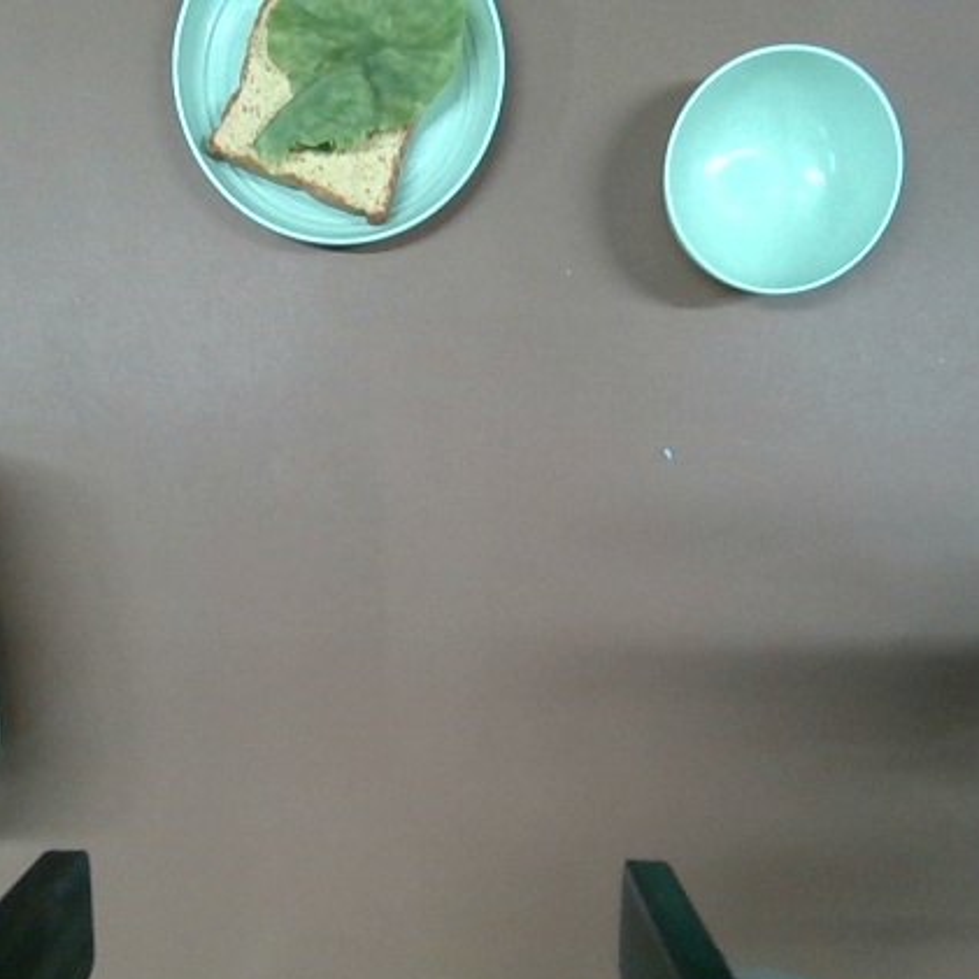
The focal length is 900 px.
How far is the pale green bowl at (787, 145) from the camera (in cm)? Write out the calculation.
Actual size: about 13.3 cm
Opposite edges: (666, 169), (903, 169)
Apparent size = 903 - 666 = 237 px
Distance from the camera = focal length * actual size / apparent size = 900 * 13.3 / 237 = 50.5 cm
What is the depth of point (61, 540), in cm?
61.8
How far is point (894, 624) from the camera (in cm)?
60.8
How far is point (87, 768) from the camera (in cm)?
64.7
